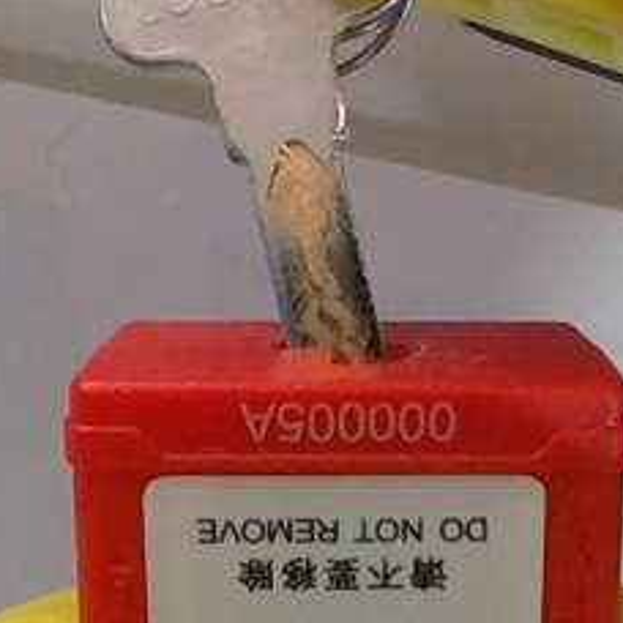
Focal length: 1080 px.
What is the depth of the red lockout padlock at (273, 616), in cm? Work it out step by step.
Actual span ~ 3.6 cm
Endpoints: (83, 616), (616, 616)
Span in the image = 616 - 83 = 533 px
Distance = focal length * actual span / span in the image = 1080 * 3.6 / 533 = 7.3 cm
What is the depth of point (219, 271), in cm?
42.4
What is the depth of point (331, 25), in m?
0.080
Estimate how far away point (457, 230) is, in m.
0.453
